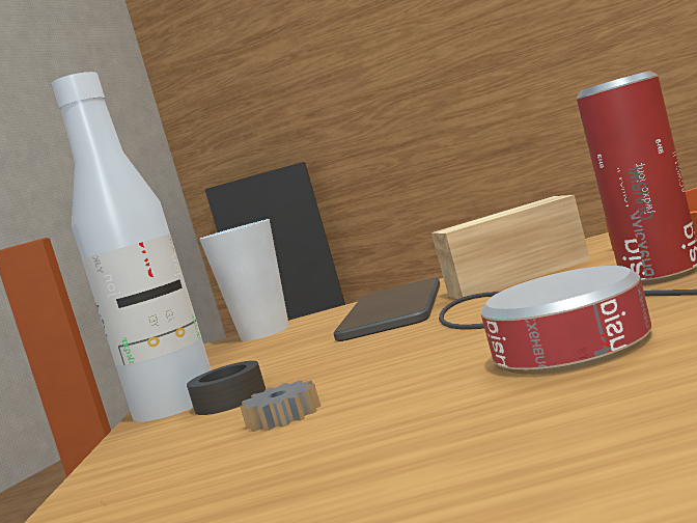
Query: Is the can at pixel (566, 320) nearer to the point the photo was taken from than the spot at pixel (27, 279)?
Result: Yes
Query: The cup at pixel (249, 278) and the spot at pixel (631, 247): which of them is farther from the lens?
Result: The cup at pixel (249, 278)
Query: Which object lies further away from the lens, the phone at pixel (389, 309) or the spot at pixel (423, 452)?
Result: The phone at pixel (389, 309)
